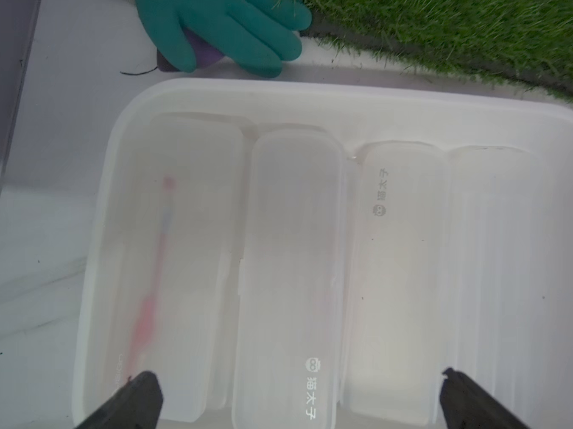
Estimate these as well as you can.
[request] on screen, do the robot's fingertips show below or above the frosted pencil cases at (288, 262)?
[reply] In the 2D image, the robot's fingertips are below the frosted pencil cases at (288, 262).
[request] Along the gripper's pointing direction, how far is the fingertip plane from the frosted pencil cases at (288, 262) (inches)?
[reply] Estimated 4.6 in.
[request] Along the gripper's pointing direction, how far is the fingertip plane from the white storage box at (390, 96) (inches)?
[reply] Estimated 6.1 in.
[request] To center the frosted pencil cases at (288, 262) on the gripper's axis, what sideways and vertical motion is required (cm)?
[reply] Move 1.3 cm to the left and 3.1 cm down.
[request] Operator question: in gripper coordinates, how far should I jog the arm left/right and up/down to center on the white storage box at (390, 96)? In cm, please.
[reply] The alignment correction needed for the white storage box at (390, 96) in the gripper's own frame is 5.9 cm to the right and 7.4 cm up.
